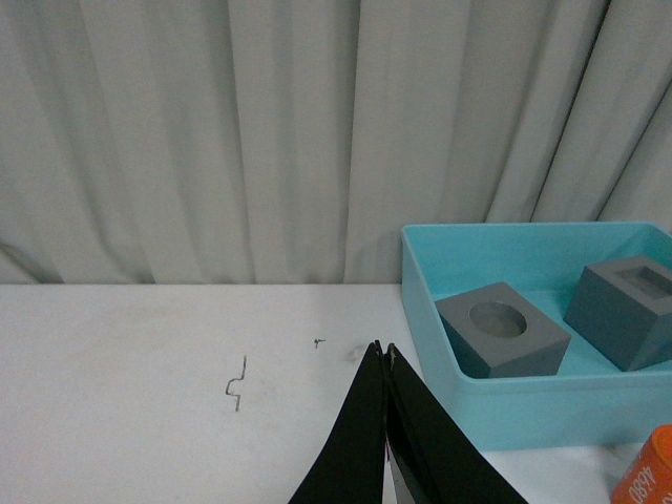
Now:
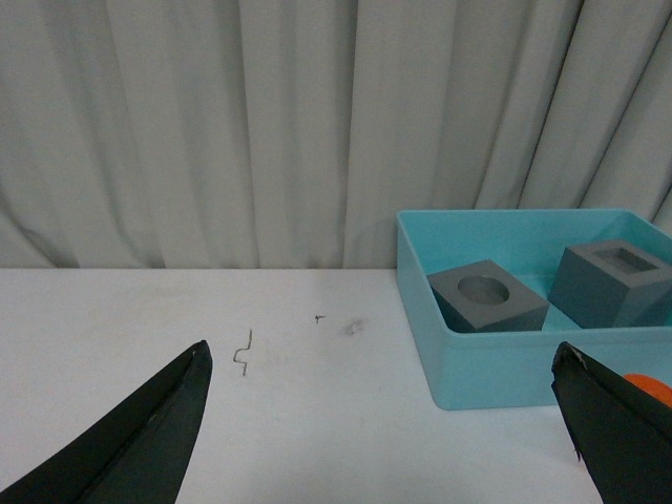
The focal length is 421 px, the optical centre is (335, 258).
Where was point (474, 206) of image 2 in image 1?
[485, 217]
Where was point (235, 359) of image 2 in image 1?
[228, 391]
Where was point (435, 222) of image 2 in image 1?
[443, 236]
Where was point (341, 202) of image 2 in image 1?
[342, 215]
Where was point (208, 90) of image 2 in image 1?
[195, 97]
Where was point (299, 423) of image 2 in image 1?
[297, 469]
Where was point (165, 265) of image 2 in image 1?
[155, 280]
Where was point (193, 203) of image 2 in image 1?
[182, 217]
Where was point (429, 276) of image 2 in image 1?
[438, 302]
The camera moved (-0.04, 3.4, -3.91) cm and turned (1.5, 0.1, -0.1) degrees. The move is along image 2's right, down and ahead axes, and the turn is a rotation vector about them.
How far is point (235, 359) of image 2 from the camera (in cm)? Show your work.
Same point in image 1: (228, 391)
Lens distortion: small
Without the rotation = (228, 391) rotated by (-1.5, -0.1, 0.1) degrees = (226, 403)
Parallax in y = 403 − 359 = 44 px
Pixels from centre = 403 − 258 = 145 px
Depth = (focal length × move down − pixels from centre × move ahead) / parallax = (421 × 3.4 − 145 × (-3.91)) / 44 = (1431.4 − (-566.95)) / 44 = 1998.35 / 44 = 45.4 cm
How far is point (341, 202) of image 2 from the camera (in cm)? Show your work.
Same point in image 1: (342, 215)
Lens distortion: small
Without the rotation = (342, 215) rotated by (-1.5, -0.1, 0.1) degrees = (341, 226)
Parallax in y = 226 − 202 = 24 px
Pixels from centre = 226 − 258 = -32 px
Depth = (focal length × move down − pixels from centre × move ahead) / parallax = (421 × 3.4 − (-32) × (-3.91)) / 24 = (1431.4 − 125.12) / 24 = 1306.28 / 24 = 54.4 cm
